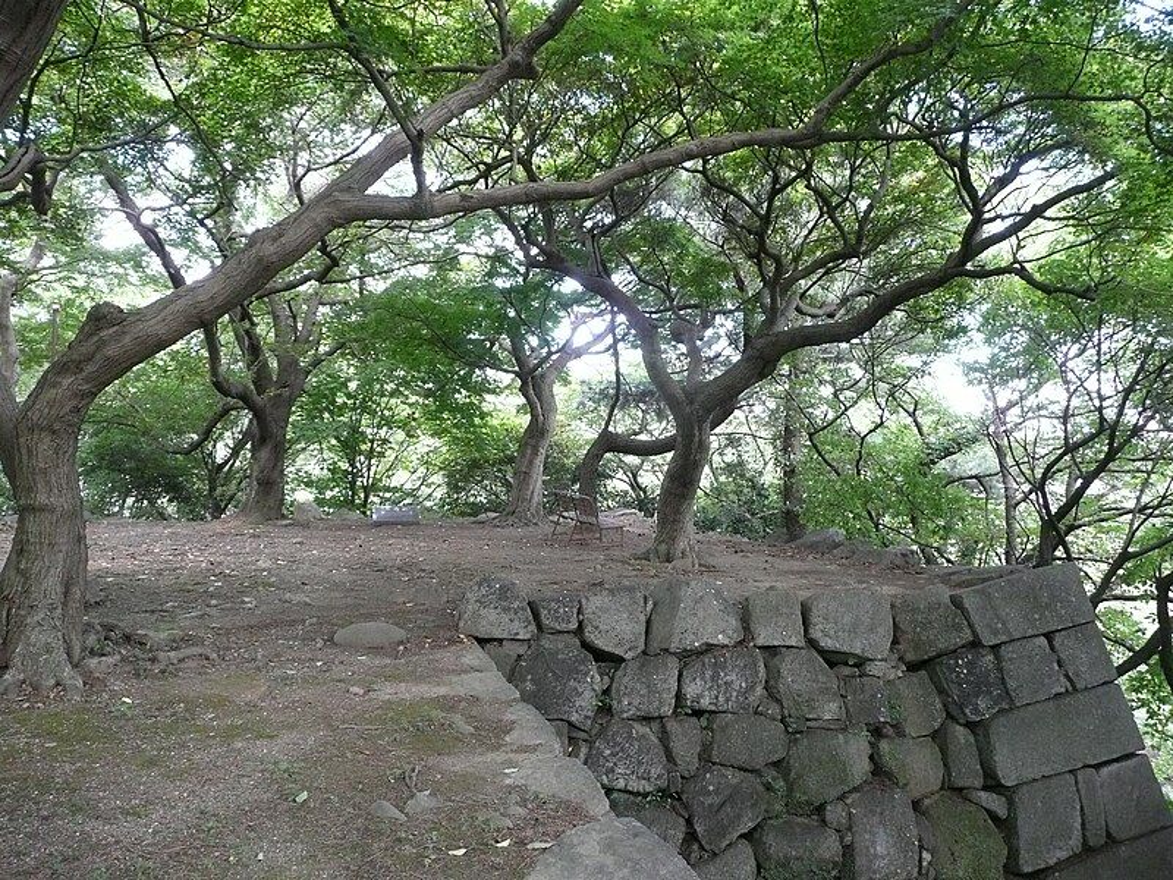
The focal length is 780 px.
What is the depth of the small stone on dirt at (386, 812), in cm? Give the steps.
Opposite edges: (370, 806), (406, 818)
Physical size ≈ 12.3 cm
Apparent size = √((406 − 370)² + (818 − 806)²) = 38 px
Depth = focal length × physical size / apparent size = 780 × 12.3 / 38 = 252.5 cm
